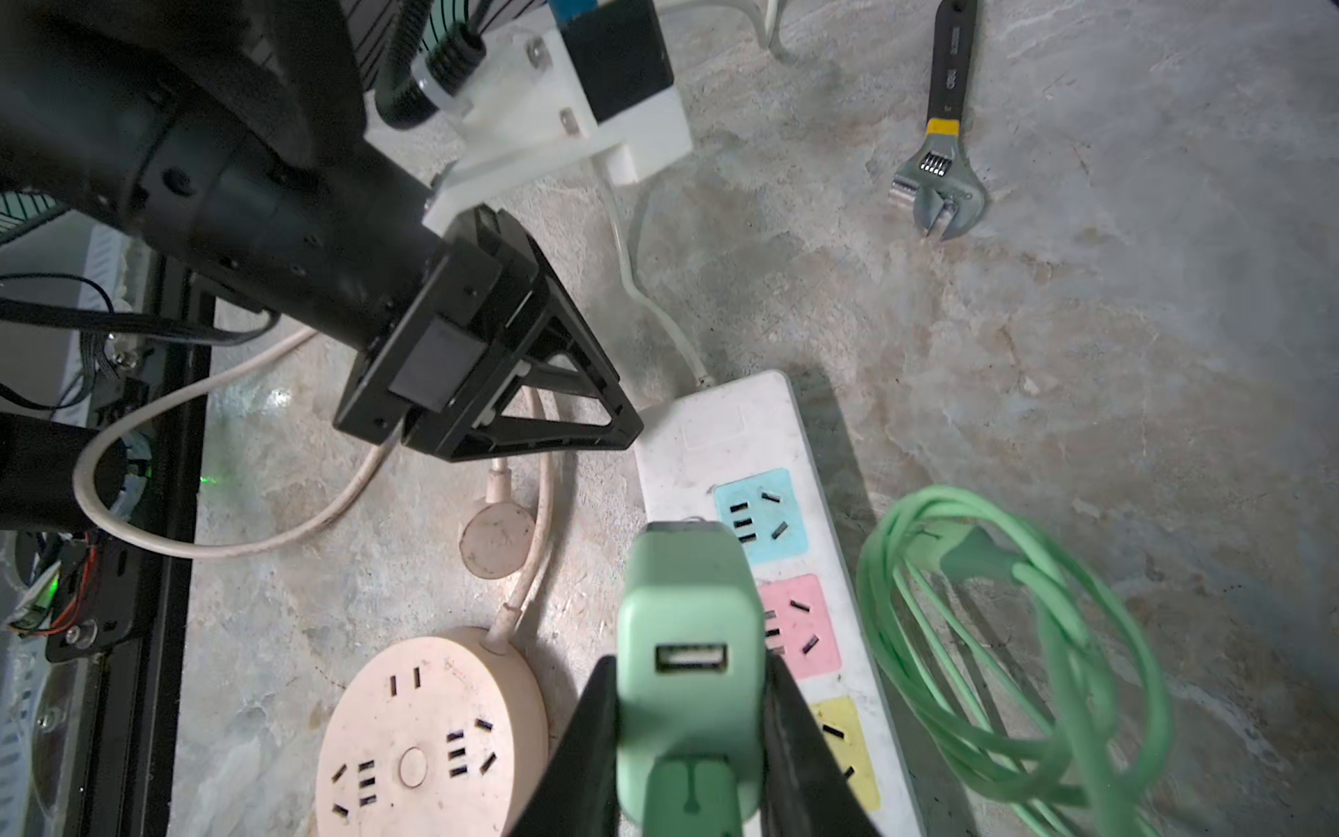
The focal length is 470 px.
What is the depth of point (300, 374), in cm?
32.3
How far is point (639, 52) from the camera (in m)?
0.142
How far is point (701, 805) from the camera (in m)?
0.060
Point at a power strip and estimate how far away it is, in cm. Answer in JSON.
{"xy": [722, 446], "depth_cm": 21.3}
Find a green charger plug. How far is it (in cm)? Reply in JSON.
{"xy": [690, 614], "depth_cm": 8.1}
